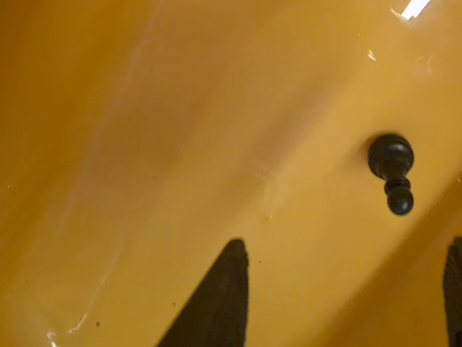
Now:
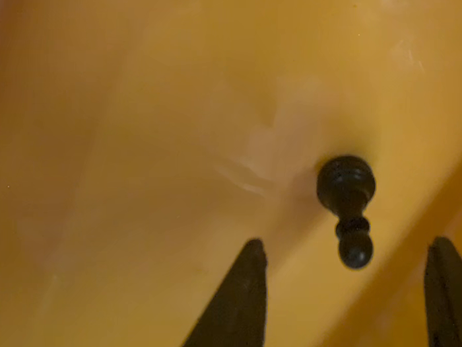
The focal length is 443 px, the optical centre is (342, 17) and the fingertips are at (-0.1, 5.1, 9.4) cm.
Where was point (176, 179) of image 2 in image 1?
[258, 142]
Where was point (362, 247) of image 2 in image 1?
[406, 199]
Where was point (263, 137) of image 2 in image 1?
[325, 116]
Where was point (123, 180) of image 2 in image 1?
[218, 140]
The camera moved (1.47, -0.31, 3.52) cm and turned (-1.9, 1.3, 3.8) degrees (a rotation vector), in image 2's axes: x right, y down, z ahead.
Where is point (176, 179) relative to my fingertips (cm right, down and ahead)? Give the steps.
Match in image 1: (258, 142)
Lens distortion: small
Corrected for the turn = (258, 142) rotated by (1.9, -1.3, -3.8) degrees = (256, 132)
Disparity in x = 256 - 176 = 80 px
Pixels from centre = 256 - 342 = -86 px
Depth = (focal length * move right - pixels from centre * move ahead) / disparity = (443 * 1.47 - (-86) * 3.52) / 80 = (651.21 - (-302.72)) / 80 = 953.93 / 80 = 11.9 cm
Right of the camera ~ -4.5 cm
Down from the camera ~ 4.1 cm
From the fingertips = (right, down, depth) - fingertips = (-4.5, 4.1, 11.9) - (-0.1, 5.1, 9.4) = (-4.4, -1.0, 2.5) cm
Between the fingers? no
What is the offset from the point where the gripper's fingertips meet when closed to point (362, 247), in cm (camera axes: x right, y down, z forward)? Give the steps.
Match in image 1: (406, 199)
Lens distortion: small
Corrected for the turn = (406, 199) rotated by (1.9, -1.3, -3.8) degrees = (406, 177)
Disparity in y = 177 - 247 = -70 px
Pixels from centre = 177 - 17 = 160 px
Depth = (focal length * move down - pixels from centre * move ahead) / disparity = (443 * (-0.31) - 160 * 3.52) / (-70) = (-137.33 - 563.2) / (-70) = -700.53 / (-70) = 10.0 cm
Right of the camera ~ 0.5 cm
Down from the camera ~ 4.9 cm
From the fingertips = (right, down, depth) - fingertips = (0.5, 4.9, 10.0) - (-0.1, 5.1, 9.4) = (0.6, -0.2, 0.6) cm
Between the fingers? maybe
